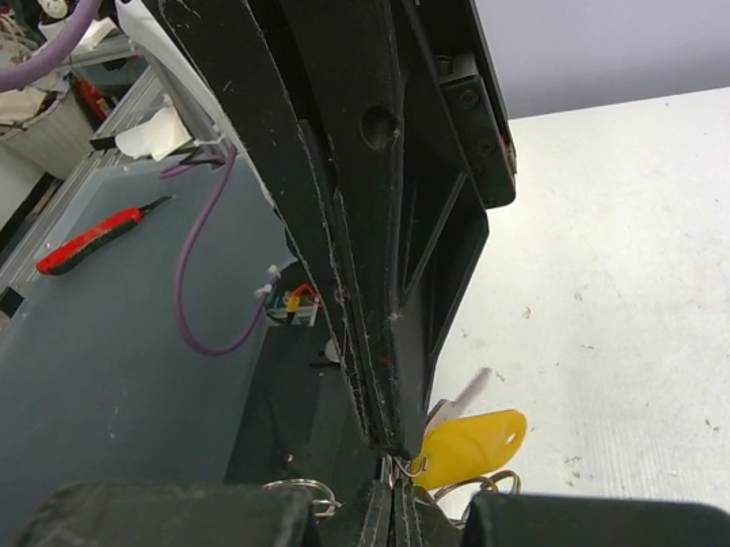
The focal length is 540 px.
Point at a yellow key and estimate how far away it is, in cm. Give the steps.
Pixel: (466, 447)
Opposite edges: (461, 418), (476, 475)
Span in the image = sqrt((476 - 461)**2 + (475 - 418)**2) = 59 px
Physical span ~ 1.7 cm
Depth = focal length * physical span / span in the image = 540 * 1.7 / 59 = 15.6 cm
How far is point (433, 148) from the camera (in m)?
0.151
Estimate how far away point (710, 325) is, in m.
0.421
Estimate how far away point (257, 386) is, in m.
0.495
